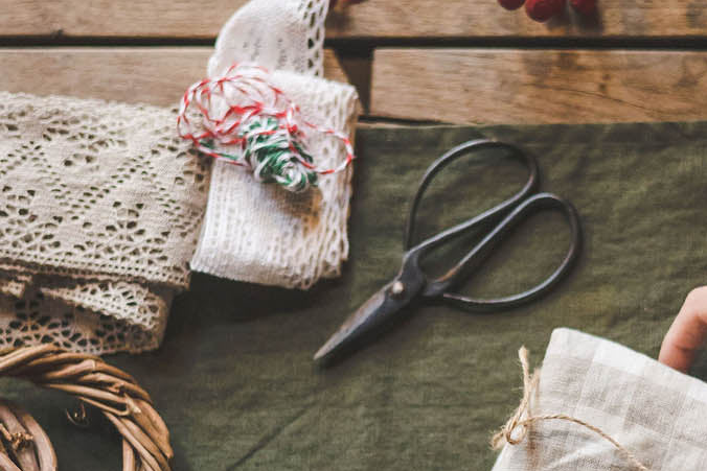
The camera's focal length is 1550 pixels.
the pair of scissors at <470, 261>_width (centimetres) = 7.4
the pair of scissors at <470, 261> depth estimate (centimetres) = 80.5
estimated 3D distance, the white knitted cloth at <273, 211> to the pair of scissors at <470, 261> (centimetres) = 10.4
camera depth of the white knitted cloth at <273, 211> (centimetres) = 79.8
